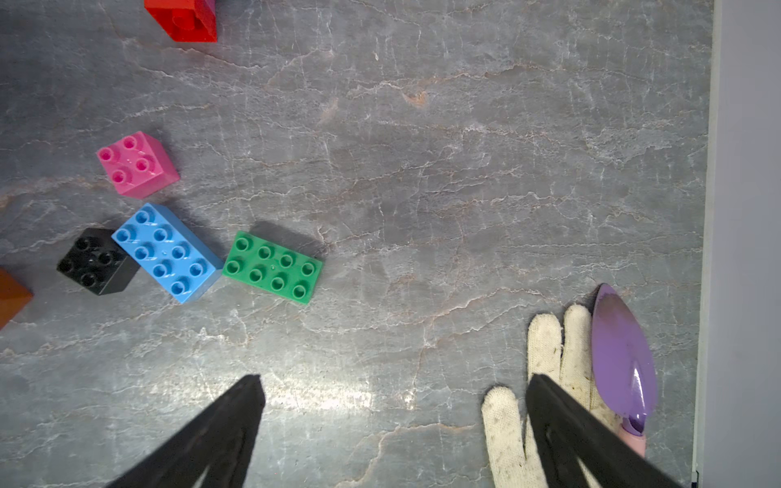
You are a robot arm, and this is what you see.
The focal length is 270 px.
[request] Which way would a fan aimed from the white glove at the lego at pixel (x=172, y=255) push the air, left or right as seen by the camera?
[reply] left
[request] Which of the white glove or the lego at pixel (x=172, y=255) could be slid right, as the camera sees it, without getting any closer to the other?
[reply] the white glove
